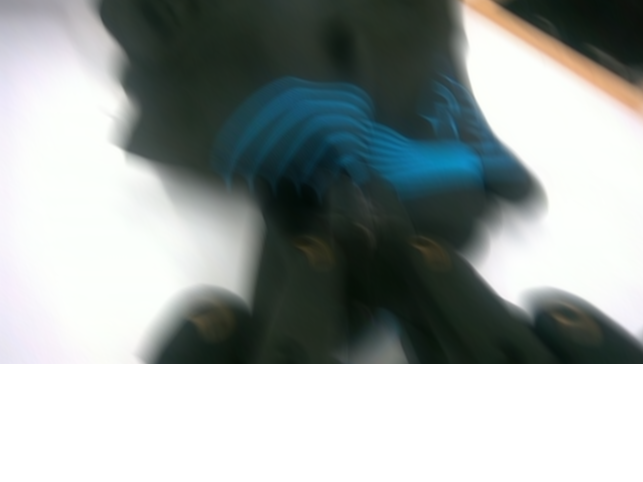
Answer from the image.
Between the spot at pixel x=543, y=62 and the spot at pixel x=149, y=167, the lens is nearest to the spot at pixel x=149, y=167.
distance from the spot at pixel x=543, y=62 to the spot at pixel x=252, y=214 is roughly 32.1 cm
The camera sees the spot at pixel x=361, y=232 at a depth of 8.0 cm.
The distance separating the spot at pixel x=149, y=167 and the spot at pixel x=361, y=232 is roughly 14.9 cm.
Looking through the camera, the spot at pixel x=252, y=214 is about 17.3 cm away.
